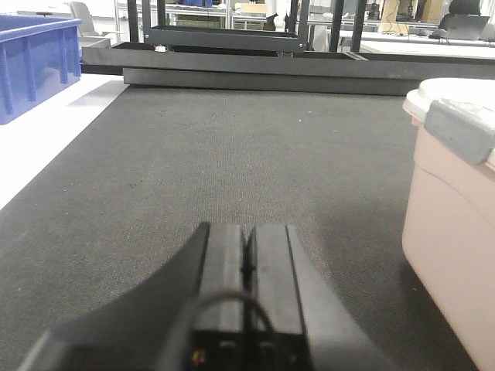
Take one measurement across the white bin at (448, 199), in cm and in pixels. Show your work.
True size ≈ 18.0 cm
Edge pixels: (448, 79), (448, 321)
Size in pixels = 321 − 79 = 242 px
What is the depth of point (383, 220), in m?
0.42
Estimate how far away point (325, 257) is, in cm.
35.3
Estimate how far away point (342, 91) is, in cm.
96.8
